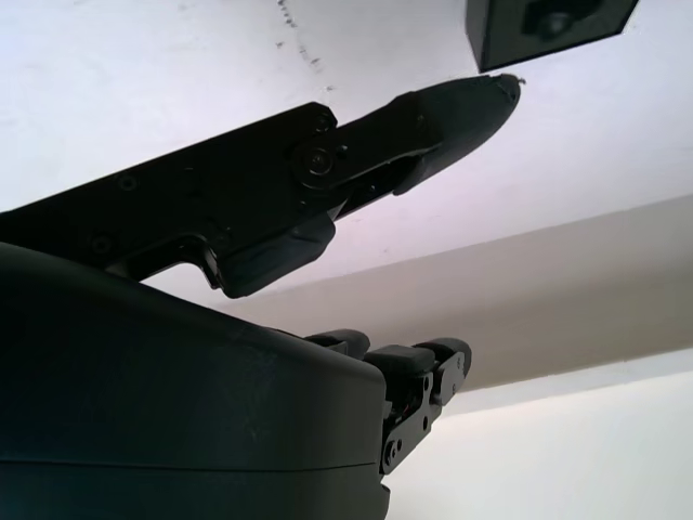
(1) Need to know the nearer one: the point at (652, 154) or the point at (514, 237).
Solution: The point at (652, 154).
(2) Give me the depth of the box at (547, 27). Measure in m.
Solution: 0.245 m.
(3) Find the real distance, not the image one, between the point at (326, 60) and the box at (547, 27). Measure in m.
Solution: 0.139 m.
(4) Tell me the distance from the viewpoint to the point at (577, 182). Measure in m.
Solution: 0.619 m.
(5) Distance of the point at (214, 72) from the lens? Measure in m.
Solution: 0.280 m.
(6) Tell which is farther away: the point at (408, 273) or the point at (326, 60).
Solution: The point at (408, 273).
